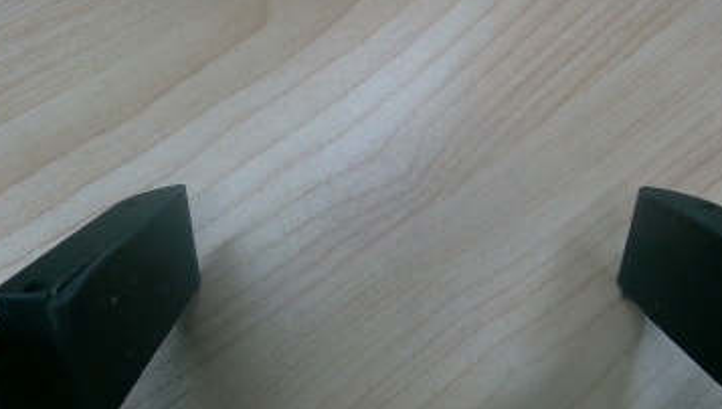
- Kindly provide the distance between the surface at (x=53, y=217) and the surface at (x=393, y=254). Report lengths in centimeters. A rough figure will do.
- 9 centimeters
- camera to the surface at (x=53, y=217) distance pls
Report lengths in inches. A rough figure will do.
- 5 inches
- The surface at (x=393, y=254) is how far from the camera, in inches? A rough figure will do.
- 4 inches
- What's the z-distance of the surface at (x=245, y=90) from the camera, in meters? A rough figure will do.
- 0.13 meters
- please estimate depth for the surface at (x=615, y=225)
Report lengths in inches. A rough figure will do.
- 5 inches
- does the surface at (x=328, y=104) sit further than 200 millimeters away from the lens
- No
